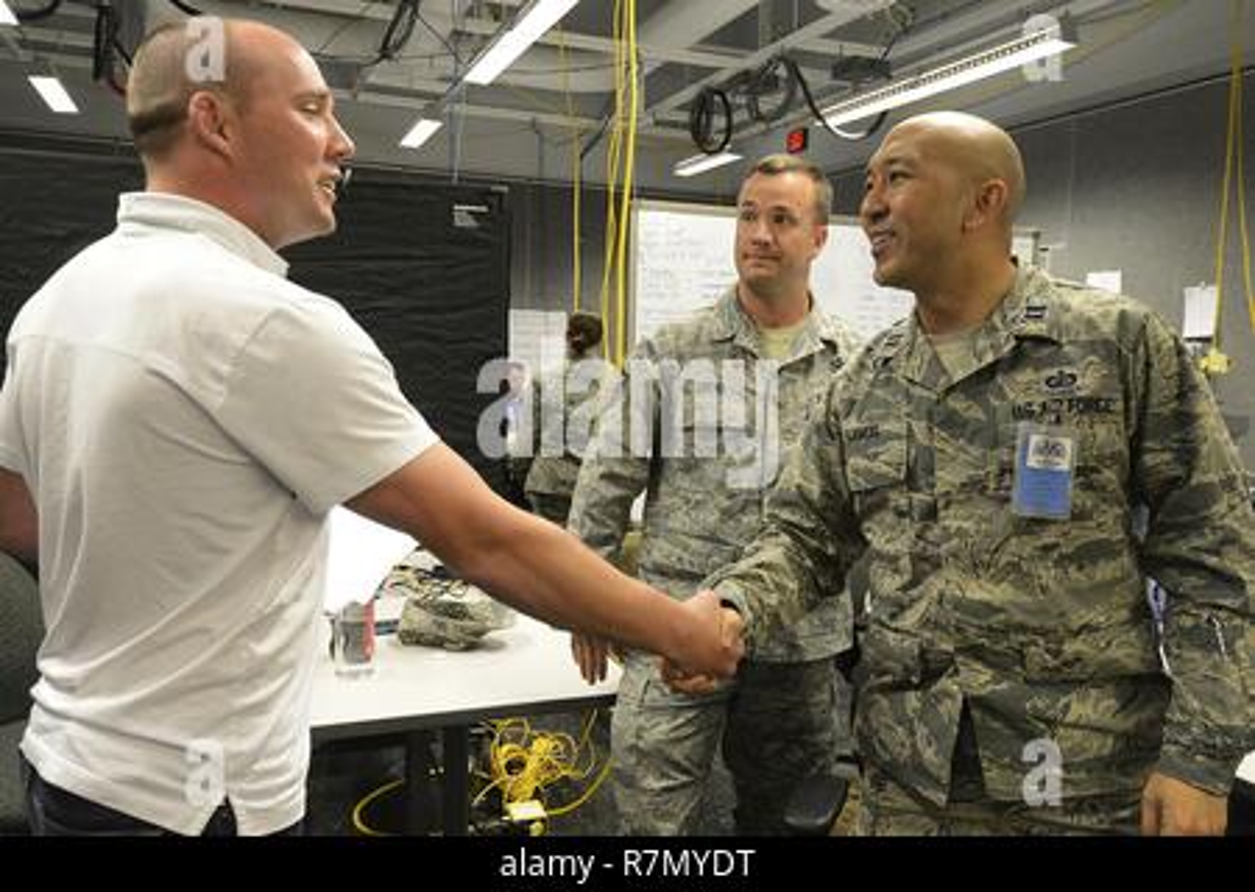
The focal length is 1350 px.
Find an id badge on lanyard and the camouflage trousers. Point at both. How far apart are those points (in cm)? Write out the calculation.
Id badge on lanyard: pixel (1044, 472), depth ≈ 193.6 cm
Camouflage trousers: pixel (988, 815), depth ≈ 196.6 cm
Offset in the image plane ≈ 50.5 cm
Depth offset = 196.6 - 193.6 = 3.0 cm
Straight-line distance = √(offset in the image plane² + depth offset²) = √(50.5² + 3.0²) = 50.6 cm
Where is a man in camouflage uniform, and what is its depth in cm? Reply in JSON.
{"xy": [720, 514], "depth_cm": 252.6}
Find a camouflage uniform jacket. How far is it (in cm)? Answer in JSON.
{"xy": [693, 469], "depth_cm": 257.8}
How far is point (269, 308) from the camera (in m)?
1.598
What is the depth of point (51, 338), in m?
1.635
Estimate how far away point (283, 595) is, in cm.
167.6
